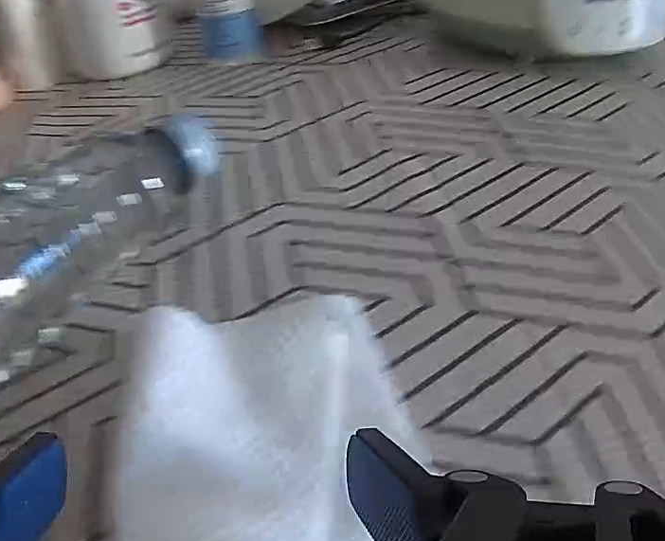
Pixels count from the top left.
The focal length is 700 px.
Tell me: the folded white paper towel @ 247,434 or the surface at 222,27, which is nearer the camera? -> It's the folded white paper towel @ 247,434.
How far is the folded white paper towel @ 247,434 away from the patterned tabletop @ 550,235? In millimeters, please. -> Just about 139 millimeters.
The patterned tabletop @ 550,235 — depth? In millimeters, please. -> Around 255 millimeters.
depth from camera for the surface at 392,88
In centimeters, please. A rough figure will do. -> Its depth is about 38 centimeters.
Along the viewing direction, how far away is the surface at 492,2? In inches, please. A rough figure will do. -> Its depth is about 14 inches.
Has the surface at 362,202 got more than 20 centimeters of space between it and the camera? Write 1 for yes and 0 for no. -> 1
